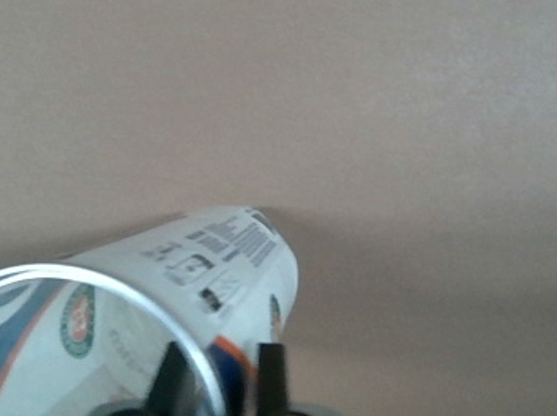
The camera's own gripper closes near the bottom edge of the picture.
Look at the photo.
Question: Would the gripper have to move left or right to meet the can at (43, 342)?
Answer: left

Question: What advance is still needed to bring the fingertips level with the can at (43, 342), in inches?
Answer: 0.9in

